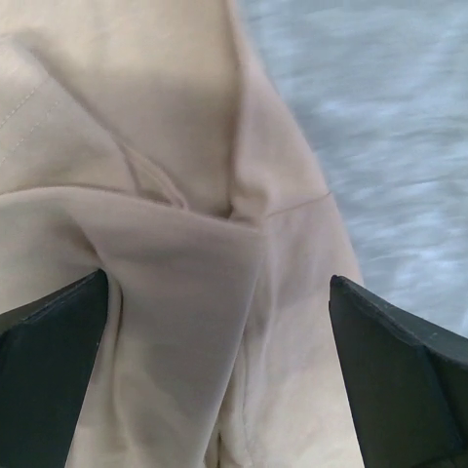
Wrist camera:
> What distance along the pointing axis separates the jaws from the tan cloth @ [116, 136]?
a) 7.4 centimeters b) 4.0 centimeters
b
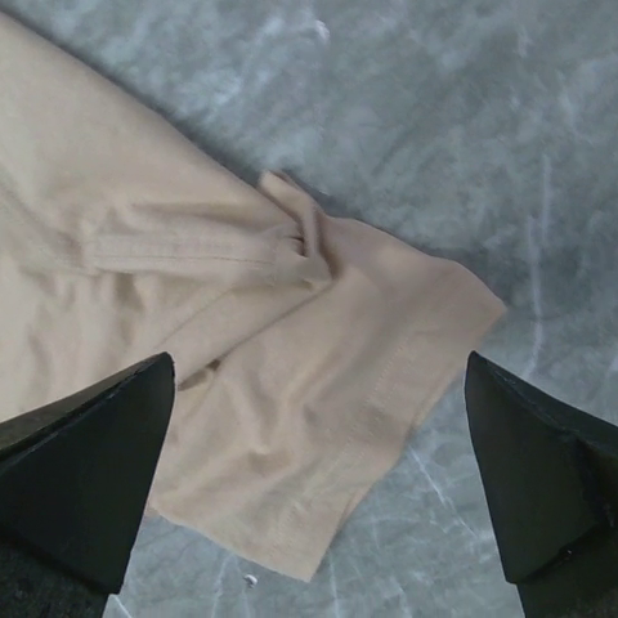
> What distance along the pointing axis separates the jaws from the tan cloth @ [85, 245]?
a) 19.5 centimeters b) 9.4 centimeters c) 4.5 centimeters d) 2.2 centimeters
b
